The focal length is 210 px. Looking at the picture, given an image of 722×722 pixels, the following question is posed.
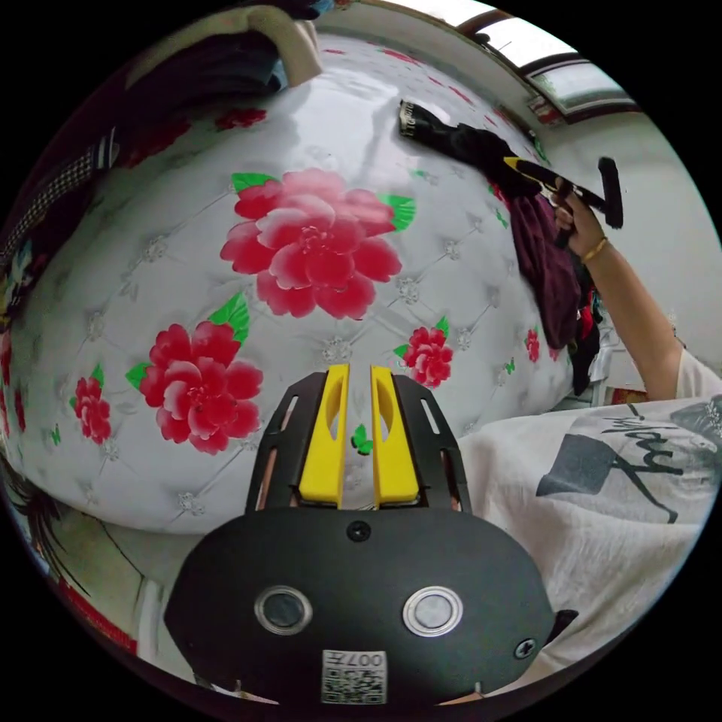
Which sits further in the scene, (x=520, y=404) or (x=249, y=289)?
(x=520, y=404)

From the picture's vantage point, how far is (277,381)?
0.763ft

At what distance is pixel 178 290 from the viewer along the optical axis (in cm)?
18.1

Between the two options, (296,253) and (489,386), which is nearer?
(296,253)

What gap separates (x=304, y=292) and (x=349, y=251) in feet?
0.274

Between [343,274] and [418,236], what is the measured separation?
0.499ft

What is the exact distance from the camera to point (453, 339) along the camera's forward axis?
0.329 m

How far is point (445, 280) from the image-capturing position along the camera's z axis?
0.320 metres

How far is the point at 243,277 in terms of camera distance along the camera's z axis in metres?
0.210

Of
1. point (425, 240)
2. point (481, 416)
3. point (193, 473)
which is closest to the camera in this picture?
point (193, 473)

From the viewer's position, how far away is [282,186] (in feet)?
0.709

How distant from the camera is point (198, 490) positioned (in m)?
0.187

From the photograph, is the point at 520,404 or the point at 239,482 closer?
the point at 239,482

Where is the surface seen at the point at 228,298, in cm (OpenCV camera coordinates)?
(-15.3, -7.7, 20.5)

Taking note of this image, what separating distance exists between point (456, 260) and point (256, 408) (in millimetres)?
388

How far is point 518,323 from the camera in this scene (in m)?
0.420

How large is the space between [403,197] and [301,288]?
24.2 cm

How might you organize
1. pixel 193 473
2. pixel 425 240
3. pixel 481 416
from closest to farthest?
pixel 193 473
pixel 425 240
pixel 481 416

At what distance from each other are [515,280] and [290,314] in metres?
0.518

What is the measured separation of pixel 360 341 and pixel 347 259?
0.109m

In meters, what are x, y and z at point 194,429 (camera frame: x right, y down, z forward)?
(-0.196, 0.073, 0.193)

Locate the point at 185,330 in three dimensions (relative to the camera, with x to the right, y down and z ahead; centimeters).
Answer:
(-20.2, -4.0, 18.8)

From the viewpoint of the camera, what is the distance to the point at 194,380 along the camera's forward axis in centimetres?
19.5
